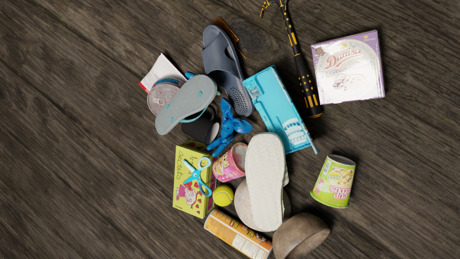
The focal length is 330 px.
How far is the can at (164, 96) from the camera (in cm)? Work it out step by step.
Endpoints: (178, 79), (150, 110)
Actual size ≈ 12.8 cm
Size in the image = √((178 - 150)² + (110 - 79)²) = 42 px
Distance = focal length × actual size / size in the image = 330 × 12.8 / 42 = 100.6 cm
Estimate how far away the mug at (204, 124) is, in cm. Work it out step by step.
Endpoints: (182, 131), (215, 109)
Actual size ≈ 11.7 cm
Size in the image = √((215 - 182)² + (131 - 109)²) = 40 px
Distance = focal length × actual size / size in the image = 330 × 11.7 / 40 = 96.5 cm
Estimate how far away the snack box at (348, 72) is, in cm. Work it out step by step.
Endpoints: (344, 36), (352, 101)
Actual size ≈ 14.9 cm
Size in the image = √((352 - 344)² + (101 - 36)²) = 65 px
Distance = focal length × actual size / size in the image = 330 × 14.9 / 65 = 75.6 cm
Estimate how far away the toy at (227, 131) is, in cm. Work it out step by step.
Endpoints: (246, 120), (212, 156)
Actual size ≈ 13.9 cm
Size in the image = √((246 - 212)² + (156 - 120)²) = 50 px
Distance = focal length × actual size / size in the image = 330 × 13.9 / 50 = 91.7 cm
